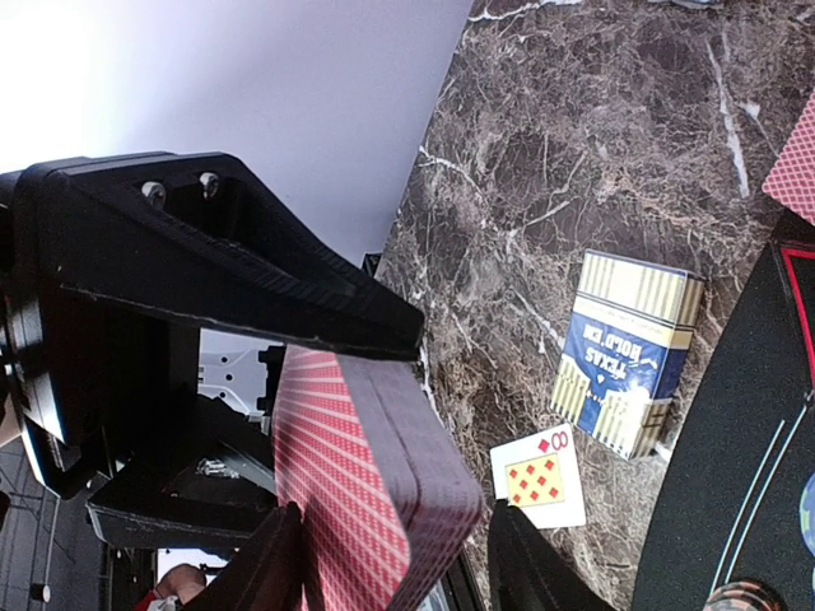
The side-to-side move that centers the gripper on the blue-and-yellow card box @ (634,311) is 0.11 metres to the right.
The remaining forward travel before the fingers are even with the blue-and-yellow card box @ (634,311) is 0.10 metres.
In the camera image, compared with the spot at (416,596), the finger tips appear higher.
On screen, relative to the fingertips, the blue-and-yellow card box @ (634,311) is higher.
